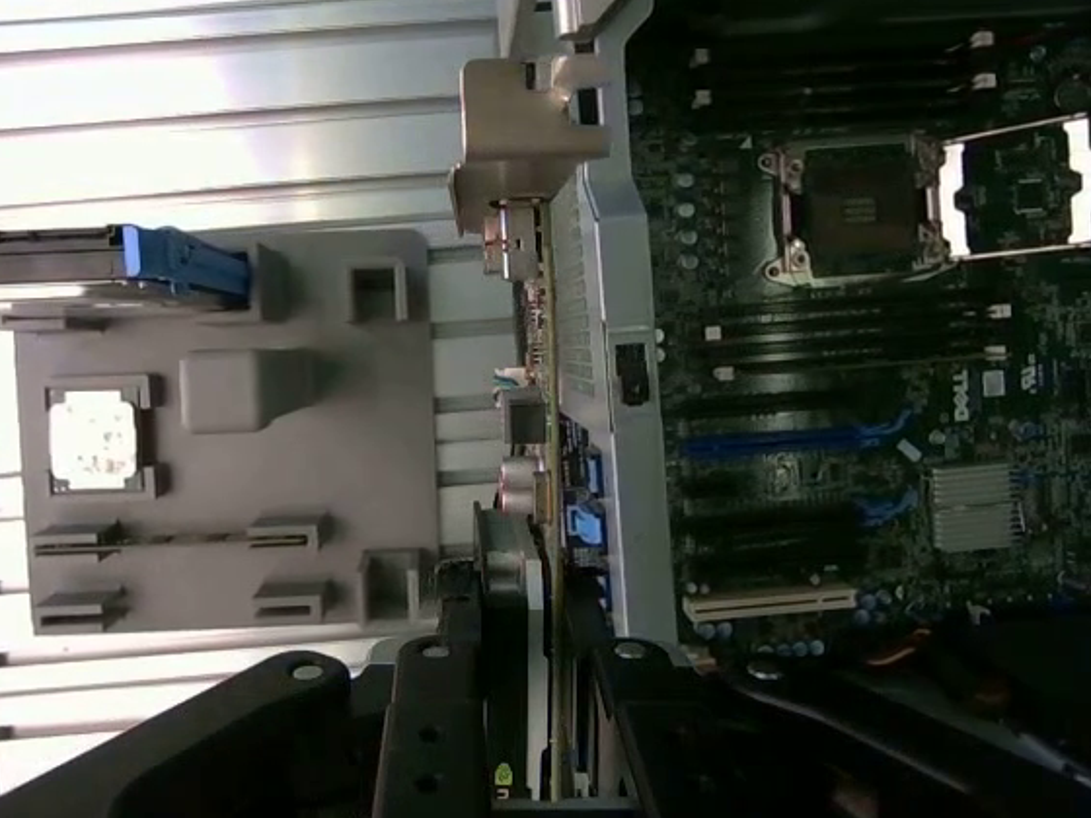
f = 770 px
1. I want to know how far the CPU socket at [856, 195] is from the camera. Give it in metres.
0.389 metres
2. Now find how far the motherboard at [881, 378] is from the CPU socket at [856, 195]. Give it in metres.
0.095 metres
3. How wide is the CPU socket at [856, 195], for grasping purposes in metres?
0.083 metres
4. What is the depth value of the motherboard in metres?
0.394 metres
